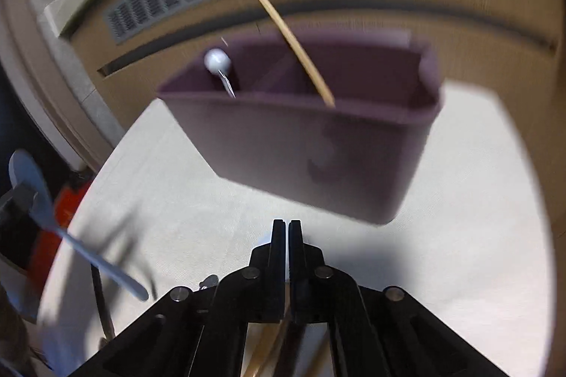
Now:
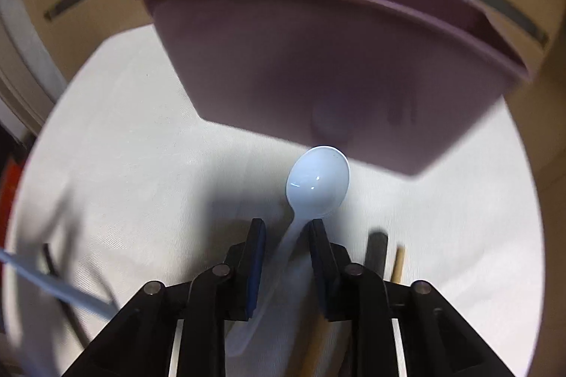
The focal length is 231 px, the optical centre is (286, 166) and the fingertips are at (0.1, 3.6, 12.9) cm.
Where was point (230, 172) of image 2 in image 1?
[231, 218]
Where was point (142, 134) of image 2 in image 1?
[175, 184]
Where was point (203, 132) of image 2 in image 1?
[217, 186]
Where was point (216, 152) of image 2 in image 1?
[222, 202]
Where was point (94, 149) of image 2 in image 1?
[139, 192]
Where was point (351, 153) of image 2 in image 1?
[324, 205]
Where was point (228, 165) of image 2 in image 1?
[230, 212]
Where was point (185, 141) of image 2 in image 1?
[204, 191]
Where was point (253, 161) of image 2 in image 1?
[248, 211]
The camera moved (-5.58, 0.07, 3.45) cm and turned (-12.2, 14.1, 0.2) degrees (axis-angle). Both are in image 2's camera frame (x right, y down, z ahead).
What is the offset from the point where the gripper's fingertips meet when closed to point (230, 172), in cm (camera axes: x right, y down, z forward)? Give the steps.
Match in image 1: (231, 218)
Lens distortion: small
Without the rotation = (231, 218) rotated by (12.2, -14.1, -0.2) degrees = (168, 171)
Shift in x = 168 - 230 = -62 px
Pixels from centre = 168 - 286 = -118 px
Depth = (focal length · move right - pixels from centre · move ahead) / shift = (231 · (-5.58) - (-118) · 3.45) / (-62) = (-1288.98 - (-407.1)) / (-62) = -881.88 / (-62) = 14.2 cm
Right of the camera = (x - centre x) · depth / focal length = (230 - 286) · 14.2 / 231 = -3.4 cm
Down from the camera = (y - centre y) · depth / focal length = (172 - 166) · 14.2 / 231 = 0.4 cm
Offset = (right, down, depth) - fingertips = (-3.4, 0.4, 14.2) - (0.1, 3.6, 12.9) = (-3.5, -3.2, 1.3) cm
Would the fingertips close on that exact spot? no
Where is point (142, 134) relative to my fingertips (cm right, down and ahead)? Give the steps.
Match in image 1: (175, 184)
Lens distortion: too large to triangulate
Estimated depth ≈ 15.4 cm
Right of the camera ≈ -11.3 cm
Down from the camera ≈ -2.6 cm
Offset = (right, down, depth) - fingertips = (-11.3, -2.6, 15.4) - (0.1, 3.6, 12.9) = (-11.4, -6.2, 2.5) cm
Would the fingertips close on that exact spot? no
